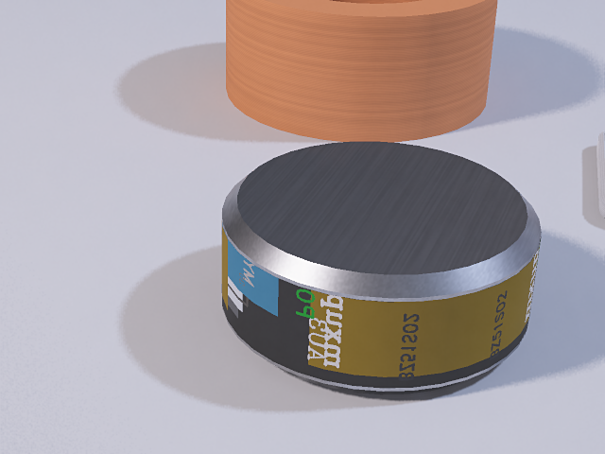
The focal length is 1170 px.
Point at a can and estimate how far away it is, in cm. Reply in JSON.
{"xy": [378, 266], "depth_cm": 28.0}
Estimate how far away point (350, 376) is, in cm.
28.7
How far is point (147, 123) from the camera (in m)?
0.44
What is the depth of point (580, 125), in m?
0.45
